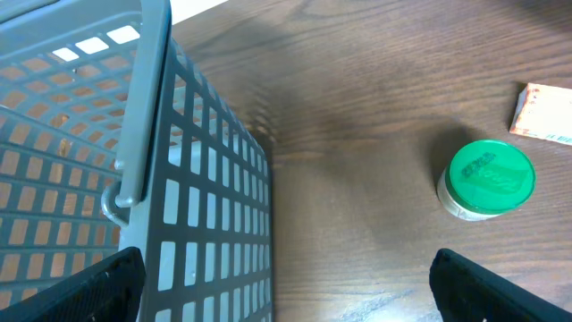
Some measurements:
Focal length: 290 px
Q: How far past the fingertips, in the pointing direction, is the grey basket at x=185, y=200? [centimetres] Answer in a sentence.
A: Only counting the approach direction, the grey basket at x=185, y=200 is forward of the fingertip plane by 8.2 cm.
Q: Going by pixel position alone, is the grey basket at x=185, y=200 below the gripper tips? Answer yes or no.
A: No.
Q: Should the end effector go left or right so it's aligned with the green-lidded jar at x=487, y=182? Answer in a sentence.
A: Compared with the jaws, the green-lidded jar at x=487, y=182 is off to the right.
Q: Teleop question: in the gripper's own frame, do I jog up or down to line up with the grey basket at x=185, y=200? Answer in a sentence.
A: In the gripper frame, the vertical direction toward the grey basket at x=185, y=200 is down.
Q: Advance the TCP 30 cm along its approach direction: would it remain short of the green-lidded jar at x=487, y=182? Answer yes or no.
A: No
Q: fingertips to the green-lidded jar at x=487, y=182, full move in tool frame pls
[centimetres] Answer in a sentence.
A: Using the gripper's own axes, the move from the fingertips to the green-lidded jar at x=487, y=182 is 17.3 cm right, 5.4 cm down and 14.6 cm forward.
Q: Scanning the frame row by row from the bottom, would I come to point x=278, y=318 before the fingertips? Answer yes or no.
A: Yes.
